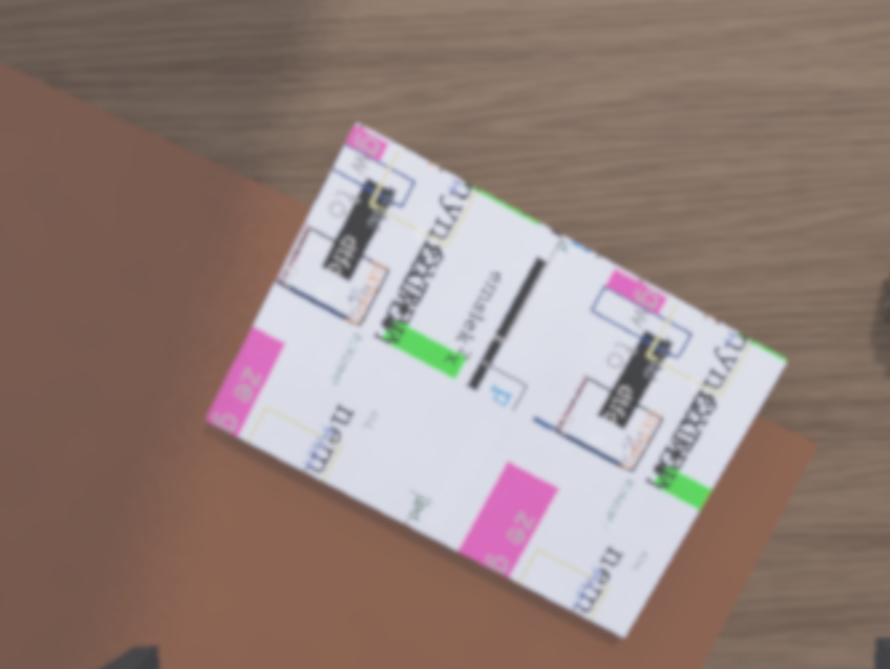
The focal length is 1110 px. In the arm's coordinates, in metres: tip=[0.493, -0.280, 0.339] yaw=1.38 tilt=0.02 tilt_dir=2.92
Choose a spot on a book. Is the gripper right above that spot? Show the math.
Book: pixel (491, 382)
Where the gripper would land: (514, 375)
Gap right in the image ~ -0.008 m
Gap up in the image ~ -0.002 m
Image right, in the arm's axes = (cos(yaw), sin(yaw)) = (cos(1.38), sin(1.38)) = (0.190, 0.982)
Image up, in the arm's axes = (-sin(yaw), cos(yaw)) = (-0.982, 0.190)
Move = gap right * image right + gap up * image up = -0.008 * (0.190, 0.982) + (-0.002) * (-0.982, 0.190) = (0.000, -0.008) m
Target = tip + move = (0.493, -0.280) + (0.000, -0.008) = (0.493, -0.288) m
Length of the move = sqrt(0.000**2 + (-0.008)**2) = 0.008 m
Lined up (within 0.02 m)? 0.008 < 0.02, so yes
